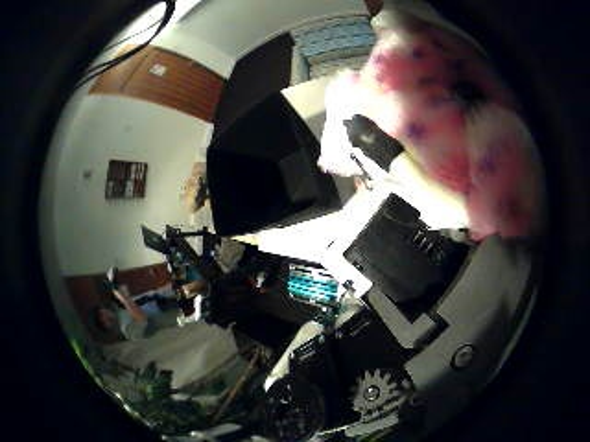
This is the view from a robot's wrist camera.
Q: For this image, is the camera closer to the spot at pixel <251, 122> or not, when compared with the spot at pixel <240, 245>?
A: yes
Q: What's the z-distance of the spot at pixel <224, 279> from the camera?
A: Approximately 0.80 meters.
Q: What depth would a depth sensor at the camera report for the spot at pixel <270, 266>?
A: It's about 1.29 meters away.
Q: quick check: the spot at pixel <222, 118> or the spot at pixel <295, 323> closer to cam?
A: The spot at pixel <295, 323> is the nearer one.
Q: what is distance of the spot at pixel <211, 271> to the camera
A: The depth is 0.83 meters.
